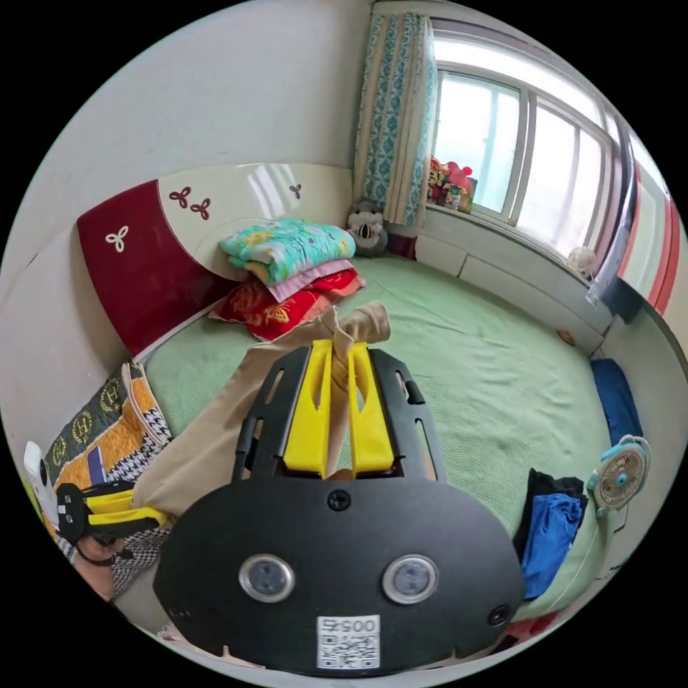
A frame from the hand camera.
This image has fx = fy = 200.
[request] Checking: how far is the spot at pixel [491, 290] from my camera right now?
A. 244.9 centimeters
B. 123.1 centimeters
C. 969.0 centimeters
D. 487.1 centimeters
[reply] B. 123.1 centimeters
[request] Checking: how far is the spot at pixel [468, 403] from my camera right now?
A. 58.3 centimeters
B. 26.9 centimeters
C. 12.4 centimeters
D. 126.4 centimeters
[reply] A. 58.3 centimeters
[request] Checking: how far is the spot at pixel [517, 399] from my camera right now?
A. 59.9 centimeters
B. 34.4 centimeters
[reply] A. 59.9 centimeters
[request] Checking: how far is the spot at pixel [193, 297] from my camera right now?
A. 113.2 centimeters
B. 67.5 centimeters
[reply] B. 67.5 centimeters
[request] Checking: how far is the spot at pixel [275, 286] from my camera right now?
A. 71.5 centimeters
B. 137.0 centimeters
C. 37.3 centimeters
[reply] A. 71.5 centimeters
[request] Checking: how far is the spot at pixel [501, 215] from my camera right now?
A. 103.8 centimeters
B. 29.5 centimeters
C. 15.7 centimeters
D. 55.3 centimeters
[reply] A. 103.8 centimeters
